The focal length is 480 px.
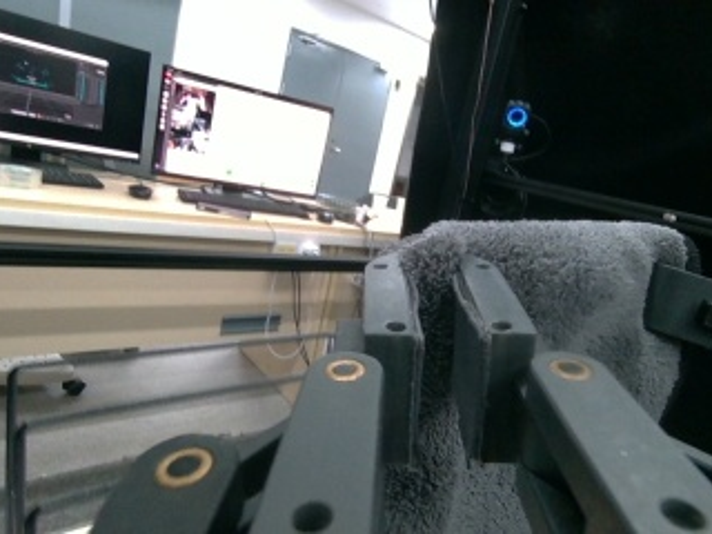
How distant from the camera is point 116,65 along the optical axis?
1.552m

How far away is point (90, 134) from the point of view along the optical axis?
1572 mm

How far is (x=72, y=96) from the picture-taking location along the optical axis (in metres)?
1.513

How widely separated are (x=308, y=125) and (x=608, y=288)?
1.831 metres

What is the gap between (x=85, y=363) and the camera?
1872 millimetres

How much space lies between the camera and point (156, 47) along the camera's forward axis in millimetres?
1781

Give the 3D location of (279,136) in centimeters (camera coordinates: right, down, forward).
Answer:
(-29.0, -49.4, 184.7)

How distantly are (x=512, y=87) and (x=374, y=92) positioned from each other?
11.885 feet

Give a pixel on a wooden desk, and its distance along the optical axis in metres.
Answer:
(72,210), 1.234 metres

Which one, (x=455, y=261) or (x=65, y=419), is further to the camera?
(x=65, y=419)

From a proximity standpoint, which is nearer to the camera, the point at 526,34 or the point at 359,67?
the point at 526,34

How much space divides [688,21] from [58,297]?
68.12 inches

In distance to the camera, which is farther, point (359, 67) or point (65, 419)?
point (359, 67)

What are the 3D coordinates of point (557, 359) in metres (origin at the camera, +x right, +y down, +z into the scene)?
(0.030, 0.014, 0.071)

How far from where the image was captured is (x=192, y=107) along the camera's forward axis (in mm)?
1680

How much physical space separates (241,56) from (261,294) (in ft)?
10.390

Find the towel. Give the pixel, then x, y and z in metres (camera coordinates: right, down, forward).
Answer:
[559,290], at (0.063, 0.007, 0.147)

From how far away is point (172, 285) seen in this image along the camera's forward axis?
1479 mm

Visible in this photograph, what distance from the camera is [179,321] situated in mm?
1526
